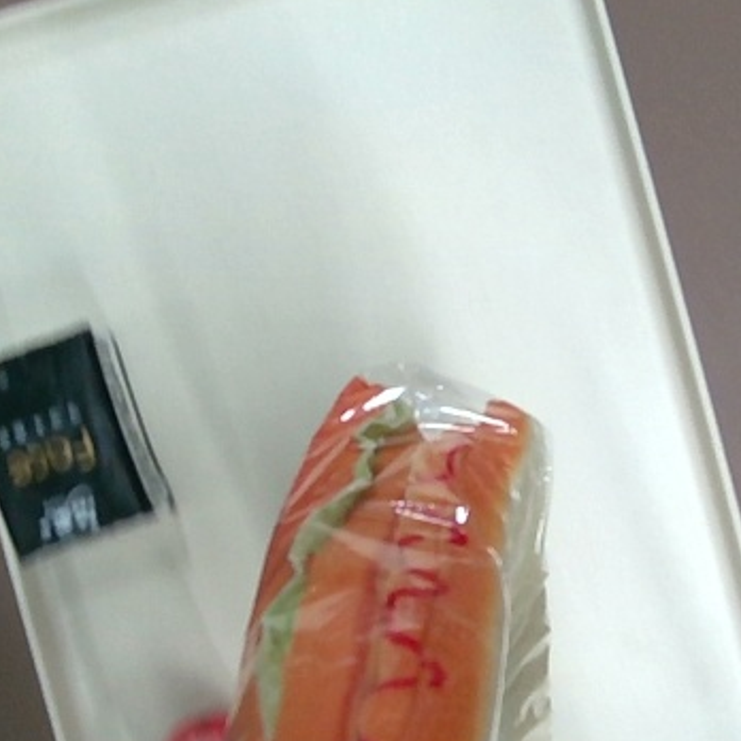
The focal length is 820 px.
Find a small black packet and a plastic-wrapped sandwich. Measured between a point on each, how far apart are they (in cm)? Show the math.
Small black packet: at (58, 431), depth ≈ 28.6 cm
Plastic-wrapped sandwich: at (399, 629), depth ≈ 11.2 cm
Gap in the image plane ≈ 13.3 cm
Depth gap = 28.6 - 11.2 = 17.4 cm
Distance = √(gap in the image plane² + depth gap²) = √(13.3² + 17.4²) = 21.9 cm
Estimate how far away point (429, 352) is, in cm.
30.8
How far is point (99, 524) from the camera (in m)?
0.287
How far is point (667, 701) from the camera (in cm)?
30.7
